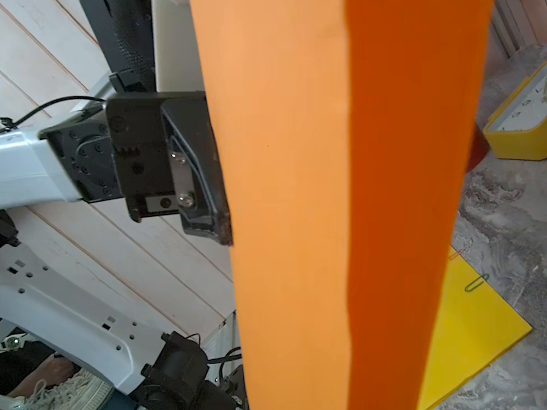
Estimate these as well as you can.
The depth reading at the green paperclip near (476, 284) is 35.8 centimetres.
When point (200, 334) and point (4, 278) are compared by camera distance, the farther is point (200, 334).
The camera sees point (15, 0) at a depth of 68.8 centimetres.
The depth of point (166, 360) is 46.6 centimetres.
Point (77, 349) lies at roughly 44.3 centimetres from the camera.
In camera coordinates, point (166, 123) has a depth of 21.0 centimetres.
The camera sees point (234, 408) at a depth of 49.7 centimetres.
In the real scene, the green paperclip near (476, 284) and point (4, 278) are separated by 47.3 centimetres, point to point.
